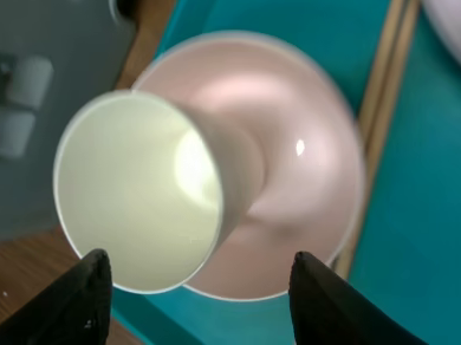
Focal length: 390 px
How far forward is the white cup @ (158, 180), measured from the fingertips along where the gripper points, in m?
I'd say 0.091 m.
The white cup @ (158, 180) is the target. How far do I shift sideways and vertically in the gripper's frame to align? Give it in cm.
Shift 2.0 cm left and 3.0 cm down.
